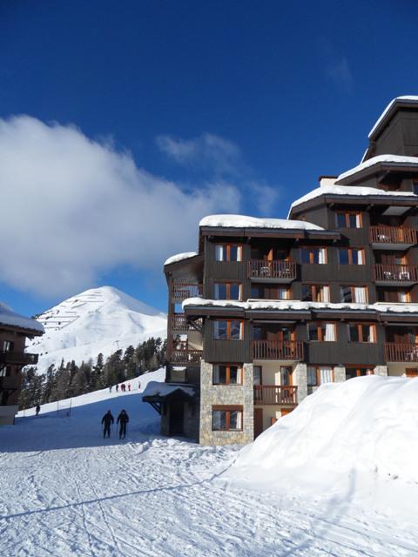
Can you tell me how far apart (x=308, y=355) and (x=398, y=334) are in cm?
653

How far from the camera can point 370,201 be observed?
27734mm

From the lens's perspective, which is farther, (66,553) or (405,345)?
(405,345)

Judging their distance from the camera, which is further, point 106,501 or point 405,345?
point 405,345

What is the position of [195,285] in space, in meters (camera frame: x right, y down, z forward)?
(-0.92, 0.45, 28.58)

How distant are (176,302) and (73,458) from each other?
13.4 m

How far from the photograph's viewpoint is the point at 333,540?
698cm

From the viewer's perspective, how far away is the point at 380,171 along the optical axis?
96.4ft

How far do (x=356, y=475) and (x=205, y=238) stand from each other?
18.8 meters

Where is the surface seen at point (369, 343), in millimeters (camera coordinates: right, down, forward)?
(9765, 3943, 25484)

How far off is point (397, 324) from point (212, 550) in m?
22.6

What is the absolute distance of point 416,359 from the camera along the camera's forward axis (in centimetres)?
2541

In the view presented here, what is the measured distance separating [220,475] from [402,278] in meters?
19.6

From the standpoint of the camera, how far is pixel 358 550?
6.57 metres

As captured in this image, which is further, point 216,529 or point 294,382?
point 294,382

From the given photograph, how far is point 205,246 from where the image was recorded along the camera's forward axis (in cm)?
2694

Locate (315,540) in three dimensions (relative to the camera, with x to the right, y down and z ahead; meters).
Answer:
(1.79, 4.40, 7.04)

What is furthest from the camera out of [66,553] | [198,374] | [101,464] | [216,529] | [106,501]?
[198,374]

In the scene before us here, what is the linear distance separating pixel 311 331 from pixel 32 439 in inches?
710

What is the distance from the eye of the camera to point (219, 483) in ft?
40.0

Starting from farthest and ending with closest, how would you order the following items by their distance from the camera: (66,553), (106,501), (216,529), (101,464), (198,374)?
(198,374) > (101,464) > (106,501) > (216,529) > (66,553)

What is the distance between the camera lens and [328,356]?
2517cm

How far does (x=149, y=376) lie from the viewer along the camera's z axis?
72000mm
